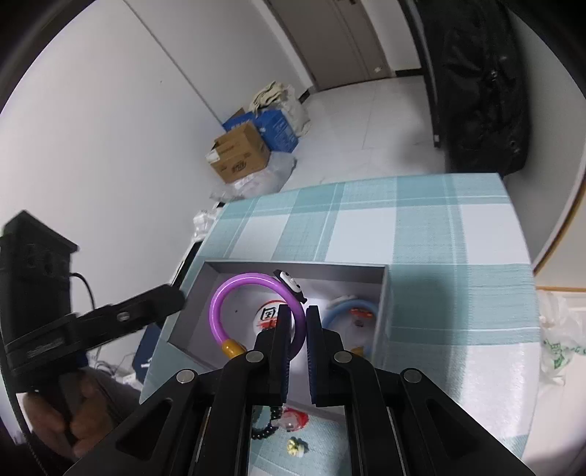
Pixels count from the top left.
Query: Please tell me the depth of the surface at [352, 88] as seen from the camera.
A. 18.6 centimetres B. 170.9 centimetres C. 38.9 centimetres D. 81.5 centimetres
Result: B.
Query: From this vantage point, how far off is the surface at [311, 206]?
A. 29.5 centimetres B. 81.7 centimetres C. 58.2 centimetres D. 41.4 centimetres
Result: A.
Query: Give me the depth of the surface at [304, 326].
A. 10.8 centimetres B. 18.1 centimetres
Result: A.
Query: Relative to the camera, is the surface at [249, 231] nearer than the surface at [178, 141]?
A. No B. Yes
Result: B.
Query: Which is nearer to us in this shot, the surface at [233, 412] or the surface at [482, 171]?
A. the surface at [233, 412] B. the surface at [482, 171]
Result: A.
